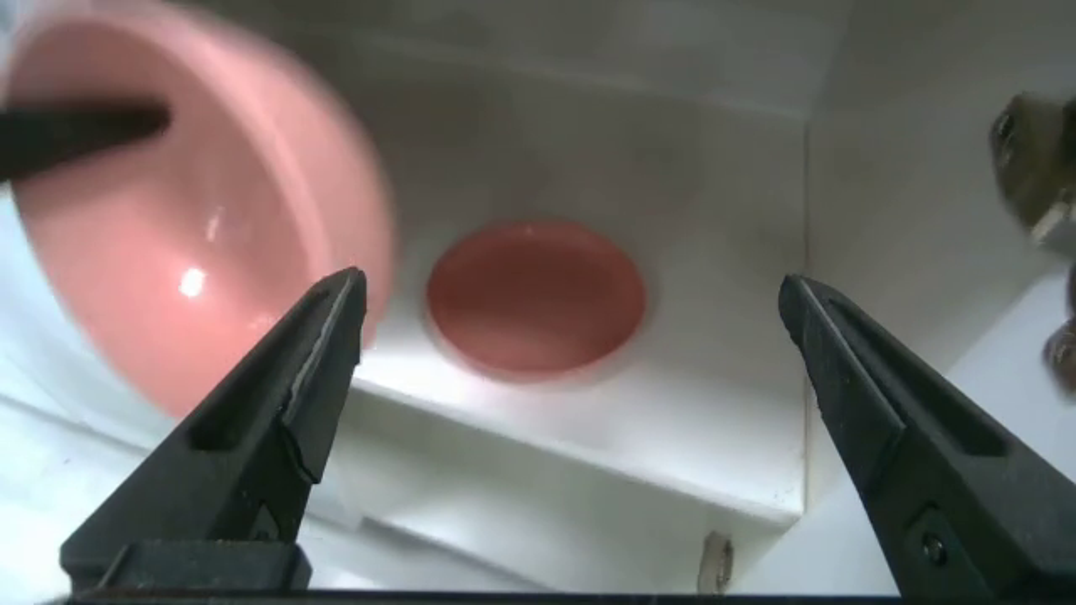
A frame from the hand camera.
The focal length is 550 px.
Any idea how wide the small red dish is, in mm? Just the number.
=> 175
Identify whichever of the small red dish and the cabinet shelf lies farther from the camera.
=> small red dish
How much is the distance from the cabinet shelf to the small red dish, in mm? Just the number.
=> 159
